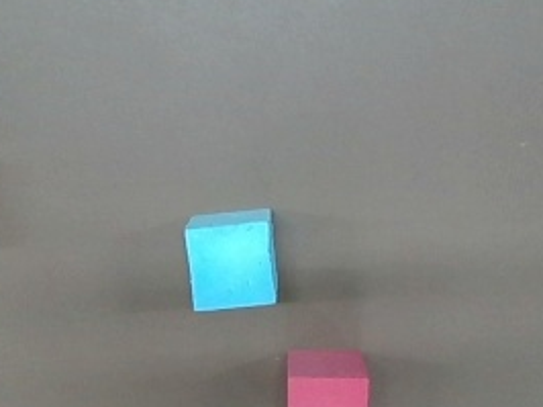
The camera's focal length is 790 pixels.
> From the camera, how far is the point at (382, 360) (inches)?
24.7in
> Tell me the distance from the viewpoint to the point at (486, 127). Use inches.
23.6in
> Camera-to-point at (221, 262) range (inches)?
21.7in
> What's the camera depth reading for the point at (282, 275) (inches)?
24.3in
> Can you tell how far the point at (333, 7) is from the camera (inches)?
23.0in
